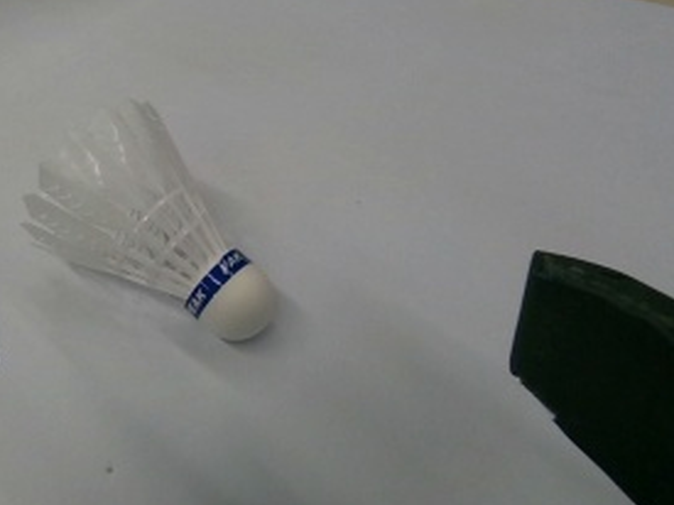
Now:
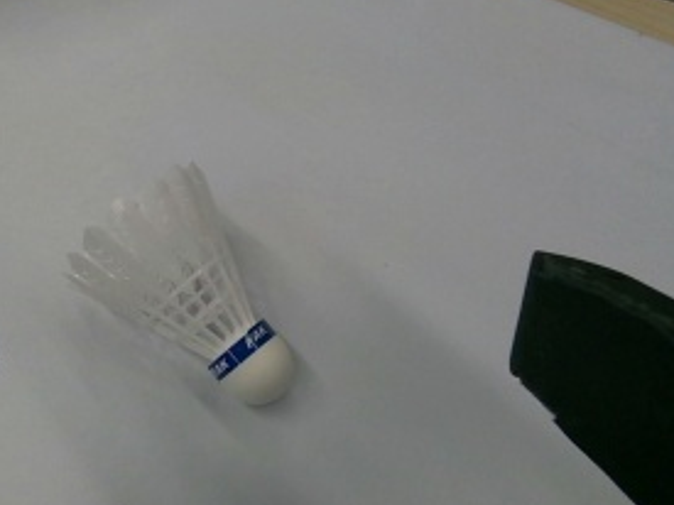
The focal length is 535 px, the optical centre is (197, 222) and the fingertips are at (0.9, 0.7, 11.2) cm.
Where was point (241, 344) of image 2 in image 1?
[216, 271]
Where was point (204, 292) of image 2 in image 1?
[172, 222]
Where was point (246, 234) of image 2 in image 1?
[214, 187]
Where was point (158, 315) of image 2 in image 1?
[125, 252]
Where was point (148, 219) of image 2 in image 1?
[103, 148]
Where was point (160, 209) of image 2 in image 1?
[115, 138]
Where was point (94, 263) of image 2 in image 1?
[51, 202]
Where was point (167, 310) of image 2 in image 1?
[134, 243]
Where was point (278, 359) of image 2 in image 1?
[255, 288]
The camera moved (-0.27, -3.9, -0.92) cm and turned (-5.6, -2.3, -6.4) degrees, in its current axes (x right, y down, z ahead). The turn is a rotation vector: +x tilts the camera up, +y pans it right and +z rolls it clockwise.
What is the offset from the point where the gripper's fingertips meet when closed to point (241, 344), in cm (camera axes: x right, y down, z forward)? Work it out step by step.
Same point in image 1: (216, 271)
Lens distortion: small
Corrected for the turn = (216, 271) rotated by (5.6, 2.3, 6.4) degrees = (235, 222)
Parallax in y = 222 - 344 = -122 px
Pixels from centre = 222 - 222 = 0 px
Depth = (focal length · move down - pixels from centre · move ahead) / parallax = (535 · (-3.9) - 0 · (-0.92)) / (-122) = (-2086.5 - 0) / (-122) = -2086.5 / (-122) = 17.1 cm
Right of the camera = (x - centre x) · depth / focal length = (241 - 197) · 17.1 / 535 = 1.4 cm
Down from the camera = (y - centre y) · depth / focal length = (344 - 222) · 17.1 / 535 = 3.9 cm
Offset = (right, down, depth) - fingertips = (1.4, 3.9, 17.1) - (0.9, 0.7, 11.2) = (0.5, 3.2, 5.9) cm
Between the fingers? no
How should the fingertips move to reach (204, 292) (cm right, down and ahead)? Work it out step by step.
Same point in image 1: (172, 222)
Lens distortion: small
Corrected for the turn = (172, 222) rotated by (5.6, 2.3, 6.4) degrees = (196, 168)
Parallax in y = 168 - 292 = -124 px
Pixels from centre = 168 - 222 = -54 px
Depth = (focal length · move down - pixels from centre · move ahead) / parallax = (535 · (-3.9) - (-54) · (-0.92)) / (-124) = (-2086.5 - 49.68) / (-124) = -2136.18 / (-124) = 17.2 cm
Right of the camera = (x - centre x) · depth / focal length = (204 - 197) · 17.2 / 535 = 0.2 cm
Down from the camera = (y - centre y) · depth / focal length = (292 - 222) · 17.2 / 535 = 2.3 cm
Offset = (right, down, depth) - fingertips = (0.2, 2.3, 17.2) - (0.9, 0.7, 11.2) = (-0.7, 1.6, 6.0) cm
Between the fingers? no
